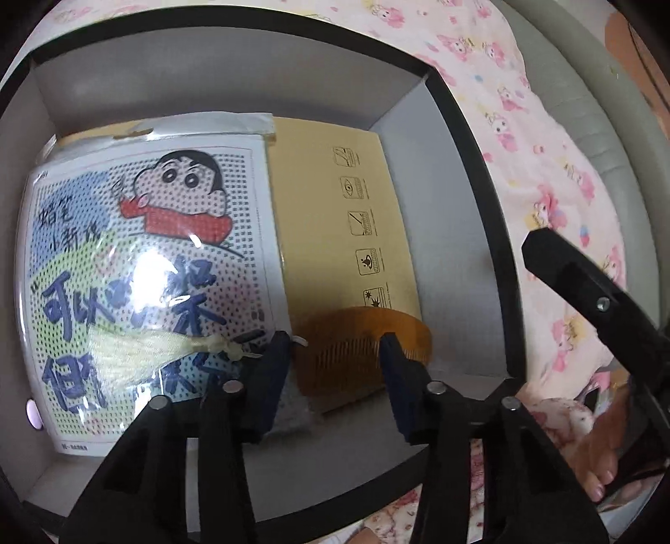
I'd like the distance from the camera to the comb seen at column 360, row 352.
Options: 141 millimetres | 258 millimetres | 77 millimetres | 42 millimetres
141 millimetres
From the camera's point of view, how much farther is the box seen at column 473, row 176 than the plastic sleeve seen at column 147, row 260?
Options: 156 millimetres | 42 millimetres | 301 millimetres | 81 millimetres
42 millimetres
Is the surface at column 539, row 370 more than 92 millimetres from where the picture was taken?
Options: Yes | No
Yes
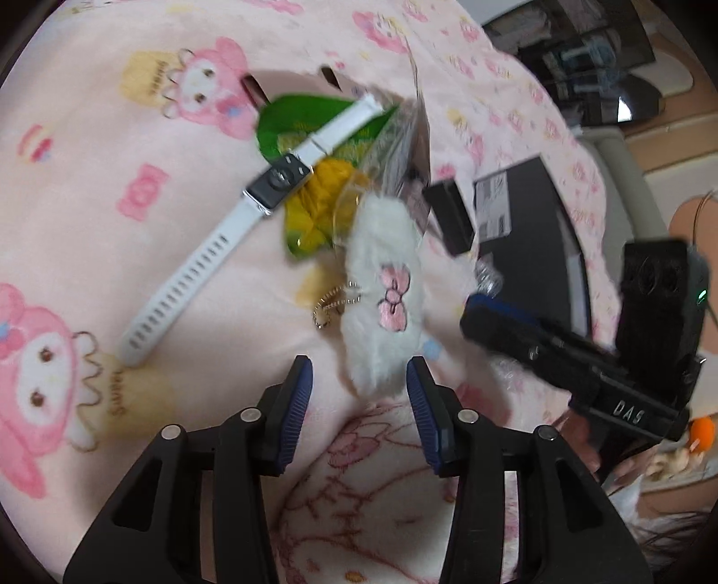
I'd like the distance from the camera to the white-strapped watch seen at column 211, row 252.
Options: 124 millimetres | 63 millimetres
124 millimetres
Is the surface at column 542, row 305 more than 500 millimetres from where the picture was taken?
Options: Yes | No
No
